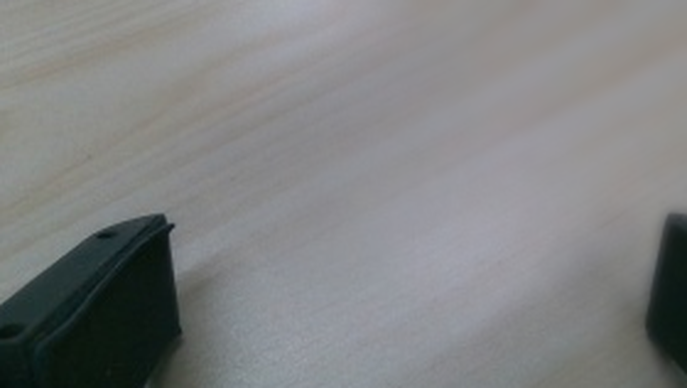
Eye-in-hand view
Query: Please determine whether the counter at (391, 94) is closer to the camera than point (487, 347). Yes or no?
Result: no
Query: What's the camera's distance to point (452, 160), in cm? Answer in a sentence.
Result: Measured from the camera, point (452, 160) is 11.9 centimeters away.
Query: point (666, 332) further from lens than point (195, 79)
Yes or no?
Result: no
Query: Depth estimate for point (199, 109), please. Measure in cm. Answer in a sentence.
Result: The estimated depth of point (199, 109) from the camera is 12.7 centimeters.
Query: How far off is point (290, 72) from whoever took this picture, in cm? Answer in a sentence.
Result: The distance from the camera to point (290, 72) is 13.2 centimeters.
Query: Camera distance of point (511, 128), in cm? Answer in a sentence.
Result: From where the picture was taken, point (511, 128) is about 12.3 centimeters away.
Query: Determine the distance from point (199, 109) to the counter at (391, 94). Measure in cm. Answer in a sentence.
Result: The counter at (391, 94) lies at a distance from point (199, 109) of about 4.6 centimeters.
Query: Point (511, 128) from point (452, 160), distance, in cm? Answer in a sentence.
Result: distance from point (511, 128) to point (452, 160) is roughly 1.7 centimeters
